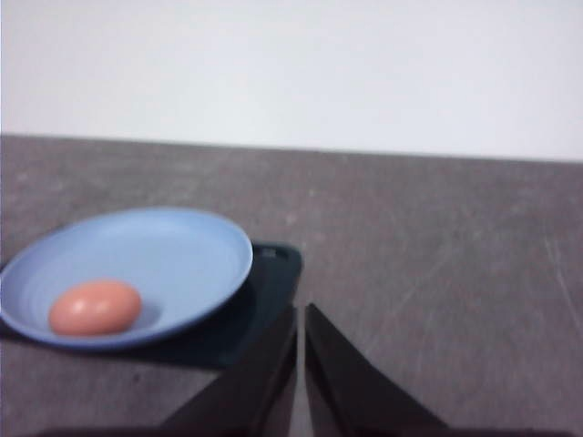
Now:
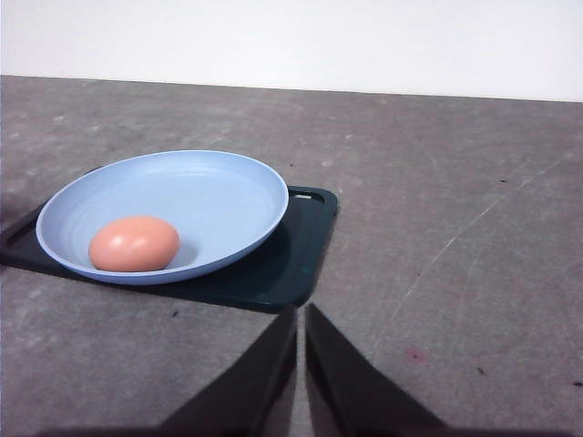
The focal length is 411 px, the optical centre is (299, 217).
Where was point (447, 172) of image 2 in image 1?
[404, 227]
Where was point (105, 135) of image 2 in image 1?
[70, 193]
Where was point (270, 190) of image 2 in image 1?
[234, 249]
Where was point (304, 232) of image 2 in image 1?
[269, 289]
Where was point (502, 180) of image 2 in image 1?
[455, 234]
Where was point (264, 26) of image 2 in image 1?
[231, 90]
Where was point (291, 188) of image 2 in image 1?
[255, 245]
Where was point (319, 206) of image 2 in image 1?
[283, 263]
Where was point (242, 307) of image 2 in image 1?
[205, 369]
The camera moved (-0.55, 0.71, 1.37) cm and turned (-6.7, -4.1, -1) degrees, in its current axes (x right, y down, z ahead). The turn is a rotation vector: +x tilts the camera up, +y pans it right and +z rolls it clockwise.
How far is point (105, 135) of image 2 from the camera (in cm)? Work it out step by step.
Same point in image 1: (70, 193)
Lens distortion: small
With the camera's turn undone = (70, 193) rotated by (6.7, 4.1, 1) degrees = (105, 142)
Parallax in y = 142 − 135 = 7 px, too small to triangulate
Depth by eye ≈ 55.3 cm
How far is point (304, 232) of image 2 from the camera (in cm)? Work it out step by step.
Same point in image 1: (269, 289)
Lens distortion: small
With the camera's turn undone = (269, 289) rotated by (6.7, 4.1, 1) degrees = (298, 240)
Parallax in y = 240 − 232 = 8 px, too small to triangulate
Depth by eye ≈ 35.3 cm
